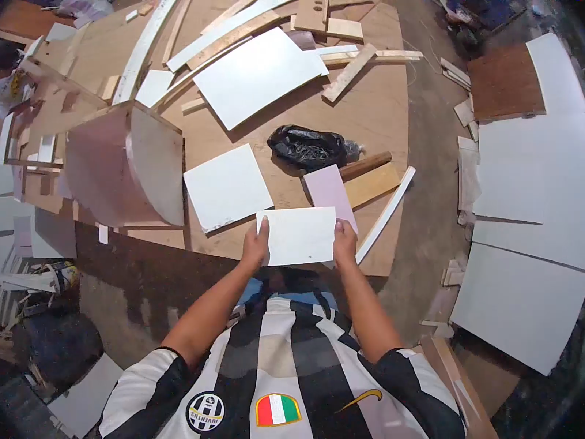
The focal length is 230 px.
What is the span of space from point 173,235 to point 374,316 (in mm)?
652

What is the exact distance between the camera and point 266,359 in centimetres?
28.2

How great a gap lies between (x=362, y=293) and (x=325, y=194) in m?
0.305

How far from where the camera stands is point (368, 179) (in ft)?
2.182

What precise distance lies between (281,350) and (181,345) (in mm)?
192

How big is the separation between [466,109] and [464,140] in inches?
14.11

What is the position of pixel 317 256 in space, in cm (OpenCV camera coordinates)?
(6.8, 10.0, 60.1)

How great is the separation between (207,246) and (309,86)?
62.5cm

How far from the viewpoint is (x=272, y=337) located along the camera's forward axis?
339 mm

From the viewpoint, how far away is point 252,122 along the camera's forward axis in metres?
0.672

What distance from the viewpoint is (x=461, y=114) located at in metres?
1.414

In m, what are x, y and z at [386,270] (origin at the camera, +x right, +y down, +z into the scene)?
(0.337, 0.184, 0.739)

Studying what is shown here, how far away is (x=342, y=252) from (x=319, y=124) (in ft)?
1.357

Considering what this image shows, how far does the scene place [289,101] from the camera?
672 mm

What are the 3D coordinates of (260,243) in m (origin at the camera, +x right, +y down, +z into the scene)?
(-0.080, 0.061, 0.560)

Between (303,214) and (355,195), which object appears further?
(355,195)

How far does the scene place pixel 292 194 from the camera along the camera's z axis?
690 millimetres

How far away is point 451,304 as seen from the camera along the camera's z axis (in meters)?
1.505

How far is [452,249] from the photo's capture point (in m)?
1.494
